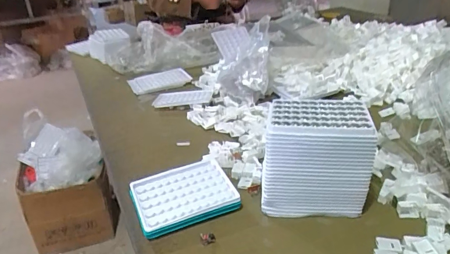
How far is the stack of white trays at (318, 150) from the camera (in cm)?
49.1
